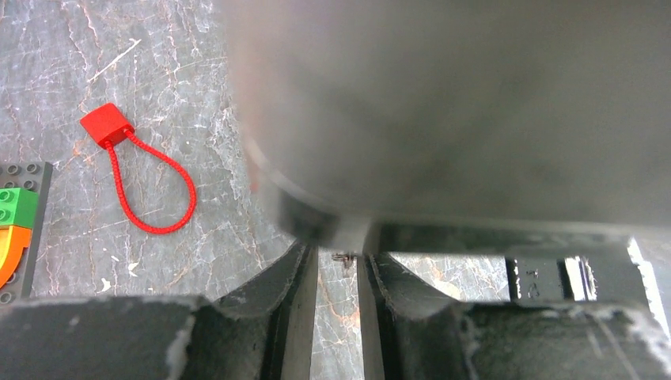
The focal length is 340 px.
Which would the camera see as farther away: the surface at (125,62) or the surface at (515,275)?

the surface at (125,62)

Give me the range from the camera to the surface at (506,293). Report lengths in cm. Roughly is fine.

30 centimeters

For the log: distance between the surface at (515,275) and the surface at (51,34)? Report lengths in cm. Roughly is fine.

53 centimeters

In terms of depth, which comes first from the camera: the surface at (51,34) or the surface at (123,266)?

the surface at (123,266)

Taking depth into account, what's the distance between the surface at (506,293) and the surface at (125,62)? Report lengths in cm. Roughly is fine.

44 centimeters

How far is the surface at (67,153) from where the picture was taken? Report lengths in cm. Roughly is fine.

32 centimeters

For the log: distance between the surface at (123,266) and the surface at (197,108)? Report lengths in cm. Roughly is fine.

16 centimeters

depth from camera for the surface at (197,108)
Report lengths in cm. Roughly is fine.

34 centimeters

